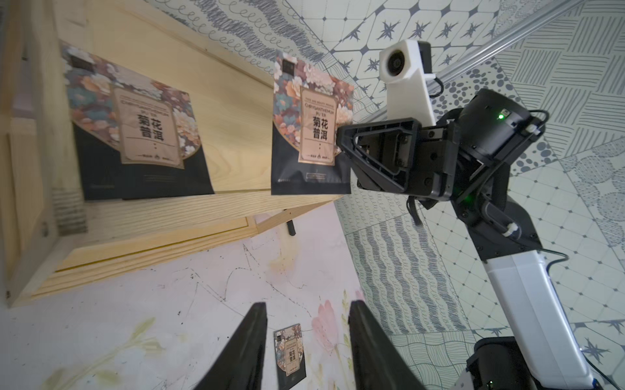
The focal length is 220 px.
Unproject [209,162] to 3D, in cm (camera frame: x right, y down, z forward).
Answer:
(-7.8, -2.1, 17.3)

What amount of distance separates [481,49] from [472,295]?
2.196 feet

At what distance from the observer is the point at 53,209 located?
87 millimetres

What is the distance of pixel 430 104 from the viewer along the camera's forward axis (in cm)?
21.5

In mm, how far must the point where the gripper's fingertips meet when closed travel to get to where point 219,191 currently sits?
117

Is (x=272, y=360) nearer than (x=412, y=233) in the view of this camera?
Yes

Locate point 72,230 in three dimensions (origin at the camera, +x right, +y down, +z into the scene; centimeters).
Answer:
(-9.6, 1.6, 8.9)

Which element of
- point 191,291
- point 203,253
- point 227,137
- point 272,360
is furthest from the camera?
point 272,360

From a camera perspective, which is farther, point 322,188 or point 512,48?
point 512,48

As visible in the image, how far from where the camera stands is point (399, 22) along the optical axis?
45.9cm

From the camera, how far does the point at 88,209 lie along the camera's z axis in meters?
0.107

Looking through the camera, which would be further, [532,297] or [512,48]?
[512,48]

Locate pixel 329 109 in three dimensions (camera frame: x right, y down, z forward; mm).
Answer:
(16, -58, 169)

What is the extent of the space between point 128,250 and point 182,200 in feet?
0.641

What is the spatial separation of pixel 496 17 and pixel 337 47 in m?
0.431

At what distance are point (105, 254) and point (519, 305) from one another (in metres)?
0.489

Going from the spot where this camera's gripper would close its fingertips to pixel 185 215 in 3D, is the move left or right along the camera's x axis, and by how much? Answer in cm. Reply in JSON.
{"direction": "left", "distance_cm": 8.1}

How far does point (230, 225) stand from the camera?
15.74 inches

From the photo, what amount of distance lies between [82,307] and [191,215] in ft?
0.709

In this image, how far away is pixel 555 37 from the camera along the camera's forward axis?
56.4 cm

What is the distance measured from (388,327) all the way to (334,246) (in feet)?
1.174

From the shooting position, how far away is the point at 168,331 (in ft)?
0.948

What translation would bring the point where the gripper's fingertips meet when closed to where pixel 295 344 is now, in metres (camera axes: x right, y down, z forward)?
(-0.027, 0.243, 0.349)

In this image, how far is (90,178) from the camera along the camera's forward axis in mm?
109

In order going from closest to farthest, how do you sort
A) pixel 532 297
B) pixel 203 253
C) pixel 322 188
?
pixel 322 188 → pixel 532 297 → pixel 203 253

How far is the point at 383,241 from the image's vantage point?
2.604ft

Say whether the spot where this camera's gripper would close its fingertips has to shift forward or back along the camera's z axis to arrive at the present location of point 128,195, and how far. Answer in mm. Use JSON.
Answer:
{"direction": "forward", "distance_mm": 26}
